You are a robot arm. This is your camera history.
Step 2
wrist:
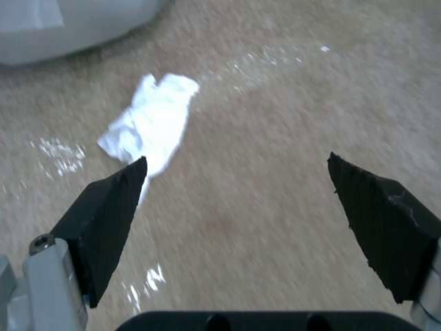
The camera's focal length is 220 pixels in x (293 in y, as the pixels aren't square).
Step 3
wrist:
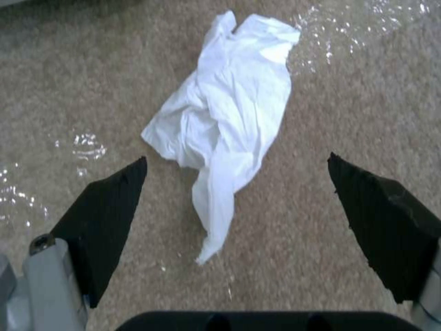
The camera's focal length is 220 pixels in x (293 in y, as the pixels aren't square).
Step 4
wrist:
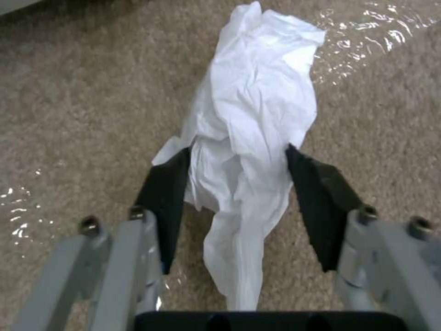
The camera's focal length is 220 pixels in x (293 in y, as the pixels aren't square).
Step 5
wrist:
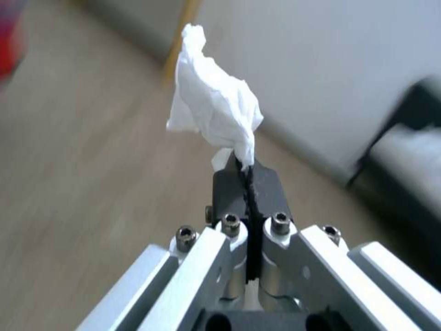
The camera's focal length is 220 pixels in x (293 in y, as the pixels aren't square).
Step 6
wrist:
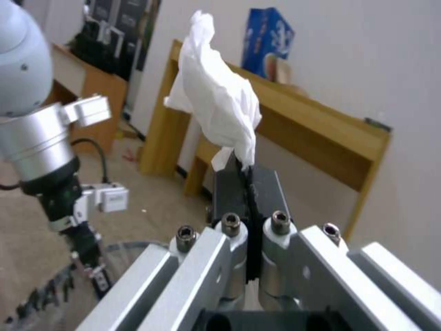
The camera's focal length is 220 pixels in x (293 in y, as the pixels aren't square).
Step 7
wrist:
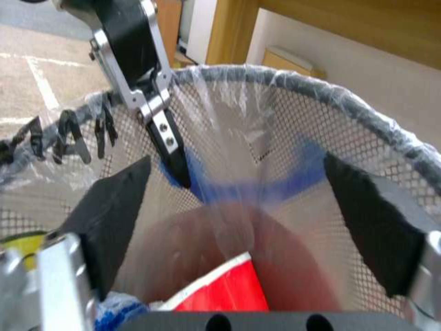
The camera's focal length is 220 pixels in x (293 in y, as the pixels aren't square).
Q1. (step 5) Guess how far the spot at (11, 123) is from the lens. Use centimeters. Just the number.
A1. 41.5

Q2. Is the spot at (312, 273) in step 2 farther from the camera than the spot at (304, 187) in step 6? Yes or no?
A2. no

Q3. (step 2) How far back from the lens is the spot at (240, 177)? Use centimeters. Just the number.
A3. 27.2

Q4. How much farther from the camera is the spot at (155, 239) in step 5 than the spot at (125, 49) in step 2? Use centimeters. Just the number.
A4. 12.5

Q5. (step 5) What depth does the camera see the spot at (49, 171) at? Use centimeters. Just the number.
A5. 39.7

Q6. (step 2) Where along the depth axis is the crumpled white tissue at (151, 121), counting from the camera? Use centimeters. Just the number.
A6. 27.0

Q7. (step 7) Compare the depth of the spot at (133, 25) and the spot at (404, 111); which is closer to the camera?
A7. spot at (133, 25)

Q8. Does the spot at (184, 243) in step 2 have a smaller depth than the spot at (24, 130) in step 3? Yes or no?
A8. no

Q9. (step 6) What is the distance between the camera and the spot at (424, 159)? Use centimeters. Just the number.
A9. 109.1

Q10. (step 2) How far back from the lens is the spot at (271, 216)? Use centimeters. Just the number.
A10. 26.5

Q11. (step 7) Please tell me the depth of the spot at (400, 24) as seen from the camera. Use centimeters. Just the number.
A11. 97.5

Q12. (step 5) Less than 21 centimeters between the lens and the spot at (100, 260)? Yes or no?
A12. no

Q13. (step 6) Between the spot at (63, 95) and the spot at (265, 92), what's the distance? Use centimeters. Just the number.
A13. 142.5

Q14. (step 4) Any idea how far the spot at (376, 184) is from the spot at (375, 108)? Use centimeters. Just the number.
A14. 3.7

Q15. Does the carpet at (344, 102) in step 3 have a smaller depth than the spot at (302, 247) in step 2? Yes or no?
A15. yes

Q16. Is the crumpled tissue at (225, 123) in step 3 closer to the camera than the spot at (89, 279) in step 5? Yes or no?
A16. yes

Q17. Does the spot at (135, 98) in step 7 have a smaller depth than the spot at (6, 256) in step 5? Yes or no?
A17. yes

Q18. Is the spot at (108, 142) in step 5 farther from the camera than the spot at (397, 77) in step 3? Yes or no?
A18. yes

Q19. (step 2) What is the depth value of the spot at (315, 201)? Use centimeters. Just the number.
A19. 27.5

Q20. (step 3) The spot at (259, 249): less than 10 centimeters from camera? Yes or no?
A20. no

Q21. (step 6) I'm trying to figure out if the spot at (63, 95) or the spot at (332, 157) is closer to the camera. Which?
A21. spot at (332, 157)

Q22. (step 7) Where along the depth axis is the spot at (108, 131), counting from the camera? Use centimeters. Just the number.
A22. 18.1

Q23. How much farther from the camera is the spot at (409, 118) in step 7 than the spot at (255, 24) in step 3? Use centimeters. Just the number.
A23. 86.5

